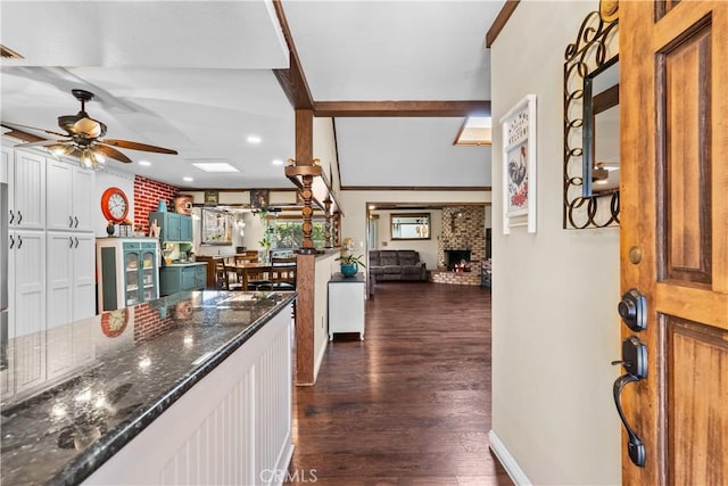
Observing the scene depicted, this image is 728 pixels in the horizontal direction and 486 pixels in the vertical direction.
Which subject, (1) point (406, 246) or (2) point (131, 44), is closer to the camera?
(2) point (131, 44)

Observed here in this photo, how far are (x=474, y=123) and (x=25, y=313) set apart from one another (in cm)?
565

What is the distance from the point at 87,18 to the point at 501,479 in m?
2.99

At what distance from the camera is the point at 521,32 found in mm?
1729

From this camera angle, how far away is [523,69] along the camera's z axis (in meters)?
1.71

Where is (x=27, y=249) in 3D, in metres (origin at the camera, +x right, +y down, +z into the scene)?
(-3.42, 0.07, 3.65)

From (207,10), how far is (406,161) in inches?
189

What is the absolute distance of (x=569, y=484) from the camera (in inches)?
53.3

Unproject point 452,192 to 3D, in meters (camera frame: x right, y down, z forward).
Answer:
(1.85, -1.05, 7.54)

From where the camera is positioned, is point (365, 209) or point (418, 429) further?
point (365, 209)

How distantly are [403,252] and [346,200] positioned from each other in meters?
3.99

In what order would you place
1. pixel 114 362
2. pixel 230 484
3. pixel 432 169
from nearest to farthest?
pixel 114 362
pixel 230 484
pixel 432 169

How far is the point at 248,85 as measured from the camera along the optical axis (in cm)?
274

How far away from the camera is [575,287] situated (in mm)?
1309

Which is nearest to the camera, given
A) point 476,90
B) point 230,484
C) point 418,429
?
point 230,484

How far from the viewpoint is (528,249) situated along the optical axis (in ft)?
5.56

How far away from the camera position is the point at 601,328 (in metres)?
1.17

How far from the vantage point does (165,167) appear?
17.9ft

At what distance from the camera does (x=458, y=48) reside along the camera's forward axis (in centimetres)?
229

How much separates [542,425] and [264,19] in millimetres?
2210

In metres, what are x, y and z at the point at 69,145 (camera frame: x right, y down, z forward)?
(-2.38, -0.79, 2.91)

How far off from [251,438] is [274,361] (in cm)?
38

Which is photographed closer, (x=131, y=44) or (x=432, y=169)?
(x=131, y=44)
